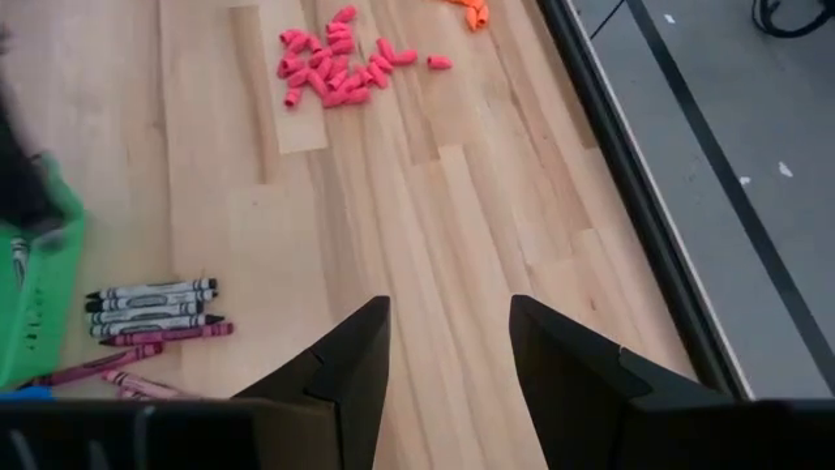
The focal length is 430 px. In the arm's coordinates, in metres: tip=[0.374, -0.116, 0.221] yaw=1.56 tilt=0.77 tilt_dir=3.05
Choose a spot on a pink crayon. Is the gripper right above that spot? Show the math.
Pink crayon: pixel (128, 380)
Going straight down, the gripper lands at: (402, 380)
Error right in the picture ≈ -0.191 m
Error up in the picture ≈ -0.004 m
Picture right, in the arm's axes = (cos(yaw), sin(yaw)) = (cos(1.56), sin(1.56)) = (0.011, 1.000)
Picture up, in the arm's axes = (-sin(yaw), cos(yaw)) = (-1.000, 0.011)
Move = error right × picture right + error up × picture up = -0.191 × (0.011, 1.000) + (-0.004) × (-1.000, 0.011) = (0.002, -0.191) m
New position = tip + move = (0.374, -0.116) + (0.002, -0.191) = (0.376, -0.307) m
Length of the move = √(0.002² + (-0.191)²) = 0.191 m
Lined up (within 0.02 m)? 0.191 ≥ 0.02, so no
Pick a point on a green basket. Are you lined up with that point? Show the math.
Green basket: pixel (35, 300)
Going straight down, the gripper lands at: (402, 380)
Error right in the picture ≈ -0.237 m
Error up in the picture ≈ 0.040 m
Picture right, in the arm's axes = (cos(yaw), sin(yaw)) = (cos(1.56), sin(1.56)) = (0.011, 1.000)
Picture up, in the arm's axes = (-sin(yaw), cos(yaw)) = (-1.000, 0.011)
Move = error right × picture right + error up × picture up = -0.237 × (0.011, 1.000) + 0.040 × (-1.000, 0.011) = (-0.043, -0.237) m
New position = tip + move = (0.374, -0.116) + (-0.043, -0.237) = (0.331, -0.353) m
Length of the move = √((-0.043)² + (-0.237)²) = 0.241 m
Lined up (within 0.02 m)? 0.241 ≥ 0.02, so no
